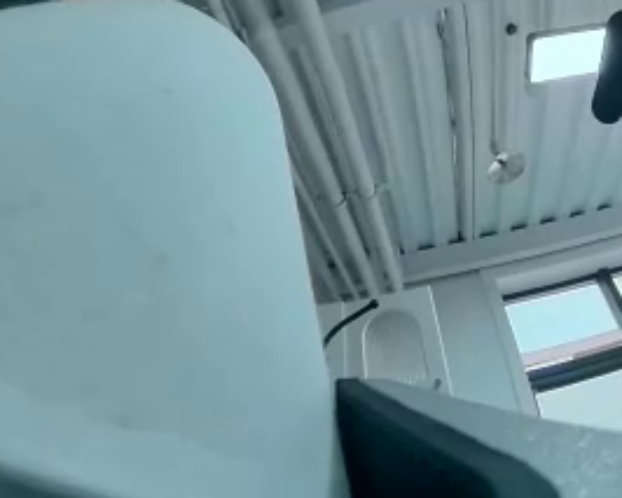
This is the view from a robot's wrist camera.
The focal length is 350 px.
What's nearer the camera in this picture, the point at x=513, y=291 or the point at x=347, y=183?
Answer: The point at x=347, y=183
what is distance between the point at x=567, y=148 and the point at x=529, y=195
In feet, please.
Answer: 1.4 ft
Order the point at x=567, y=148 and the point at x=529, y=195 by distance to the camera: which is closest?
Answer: The point at x=567, y=148
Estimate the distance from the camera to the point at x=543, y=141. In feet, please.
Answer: 6.0 ft
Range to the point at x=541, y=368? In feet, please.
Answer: 7.2 ft
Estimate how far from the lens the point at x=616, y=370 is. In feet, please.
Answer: 6.5 ft
